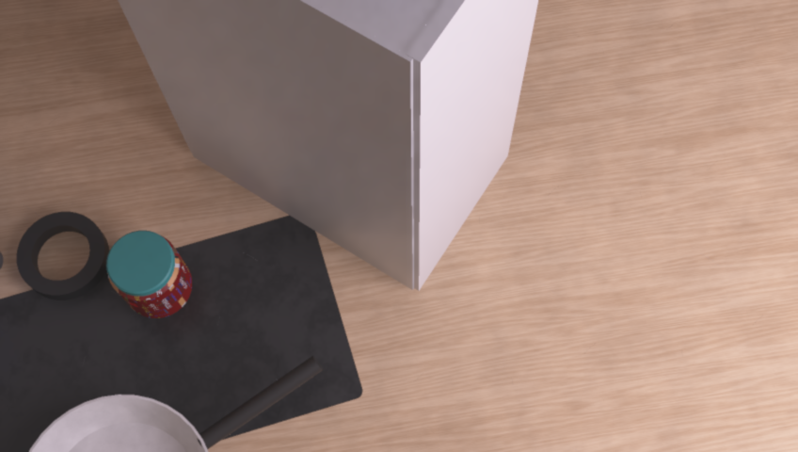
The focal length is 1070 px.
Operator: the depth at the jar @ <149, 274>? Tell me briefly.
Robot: The camera is separated from the jar @ <149, 274> by 130 cm.
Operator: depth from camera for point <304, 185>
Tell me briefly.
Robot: The distance from the camera to point <304, 185> is 128 cm.
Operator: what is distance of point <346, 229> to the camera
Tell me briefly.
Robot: The camera is separated from point <346, 229> by 134 cm.
